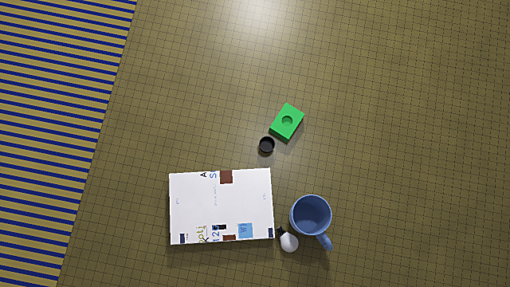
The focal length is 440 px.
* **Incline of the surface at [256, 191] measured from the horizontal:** 0 degrees
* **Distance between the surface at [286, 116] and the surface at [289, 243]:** 10.2in
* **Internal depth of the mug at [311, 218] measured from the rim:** 3.6in
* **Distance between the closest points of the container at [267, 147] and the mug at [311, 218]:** 4.5in
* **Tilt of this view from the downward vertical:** 13 degrees
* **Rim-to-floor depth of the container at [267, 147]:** 1.0in
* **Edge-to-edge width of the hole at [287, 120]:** 0.9in
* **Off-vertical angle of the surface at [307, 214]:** 90 degrees
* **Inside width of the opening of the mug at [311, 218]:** 2.8in
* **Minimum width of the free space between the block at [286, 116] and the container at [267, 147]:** 0.6in
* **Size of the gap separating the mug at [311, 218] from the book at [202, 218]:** 1.2in
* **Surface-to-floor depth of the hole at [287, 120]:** 0.4in
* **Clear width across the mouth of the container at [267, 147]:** 1.2in
